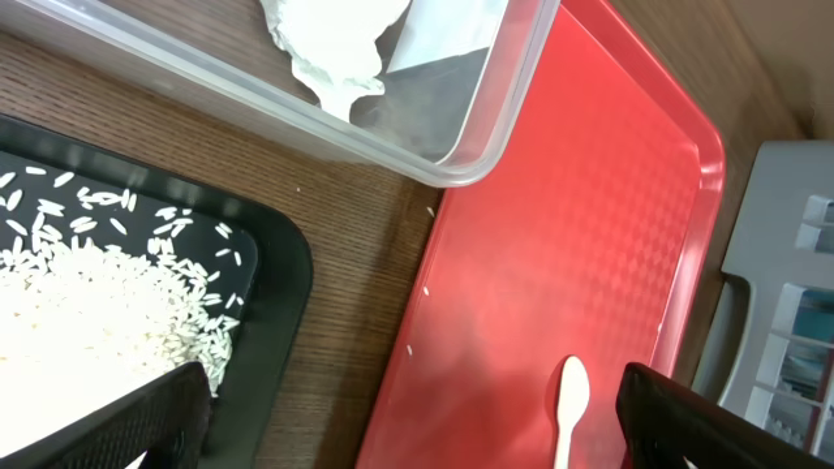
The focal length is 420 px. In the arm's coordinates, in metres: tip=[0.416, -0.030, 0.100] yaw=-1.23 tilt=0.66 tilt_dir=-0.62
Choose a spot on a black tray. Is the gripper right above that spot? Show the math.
Black tray: at (270, 314)
Going straight down, the gripper lands at: (311, 312)
Offset right in the picture: about -0.008 m
Offset up in the picture: about -0.006 m
Picture right, in the arm's axes = (cos(yaw), sin(yaw)) = (cos(-1.23), sin(-1.23)) = (0.334, -0.942)
Picture up, in the arm's axes = (-sin(yaw), cos(yaw)) = (0.942, 0.334)
Move = offset right * picture right + offset up * picture up = -0.008 * (0.334, -0.942) + (-0.006) * (0.942, 0.334) = (-0.008, 0.006) m
New position = tip + move = (0.416, -0.030) + (-0.008, 0.006) = (0.408, -0.024) m
Distance to move = sqrt((-0.008)^2 + 0.006^2) = 0.010 m
Lined up (within 0.02 m)? 0.010 < 0.02, so yes
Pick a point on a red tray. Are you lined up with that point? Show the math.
Red tray: at (563, 261)
Going straight down, the gripper lands at: (311, 312)
Offset right in the picture: about 0.195 m
Offset up in the picture: about -0.001 m
Picture right, in the arm's axes = (cos(yaw), sin(yaw)) = (cos(-1.23), sin(-1.23)) = (0.334, -0.942)
Picture up, in the arm's axes = (-sin(yaw), cos(yaw)) = (0.942, 0.334)
Move = offset right * picture right + offset up * picture up = 0.195 * (0.334, -0.942) + (-0.001) * (0.942, 0.334) = (0.064, -0.184) m
New position = tip + move = (0.416, -0.030) + (0.064, -0.184) = (0.480, -0.214) m
Distance to move = sqrt(0.064^2 + (-0.184)^2) = 0.195 m
Lined up (within 0.02 m)? 0.195 >= 0.02, so no
